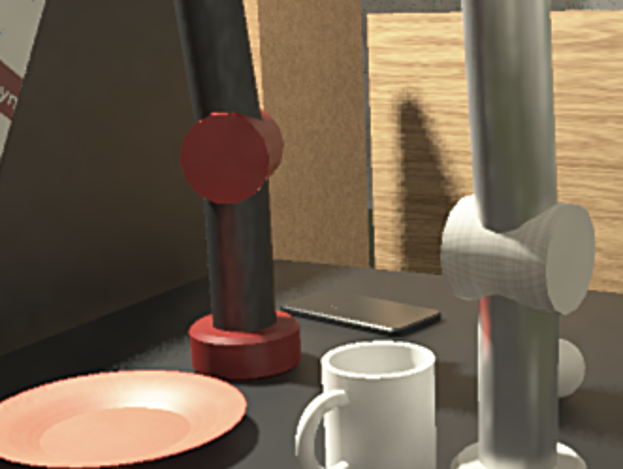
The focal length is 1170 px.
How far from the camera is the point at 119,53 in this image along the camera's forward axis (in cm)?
115.9

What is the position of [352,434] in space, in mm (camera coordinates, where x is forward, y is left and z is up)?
(663, -24, -114)

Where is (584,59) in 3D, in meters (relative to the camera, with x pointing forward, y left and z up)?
(1.368, -0.319, 0.204)

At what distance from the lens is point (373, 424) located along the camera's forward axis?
657 millimetres

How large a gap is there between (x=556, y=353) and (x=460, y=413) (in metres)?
0.205

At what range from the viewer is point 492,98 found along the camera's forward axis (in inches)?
22.41

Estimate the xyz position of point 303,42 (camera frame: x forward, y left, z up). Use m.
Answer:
(2.051, 0.012, 0.330)

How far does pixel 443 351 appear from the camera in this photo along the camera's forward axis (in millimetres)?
941

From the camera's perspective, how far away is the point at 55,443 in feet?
2.545

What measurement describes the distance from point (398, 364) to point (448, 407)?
12.1 cm

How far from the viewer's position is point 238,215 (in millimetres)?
879

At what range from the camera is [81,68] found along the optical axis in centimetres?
111.6

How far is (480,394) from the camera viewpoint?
623 millimetres

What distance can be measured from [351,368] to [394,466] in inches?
2.89

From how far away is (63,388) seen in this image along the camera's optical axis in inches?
33.39
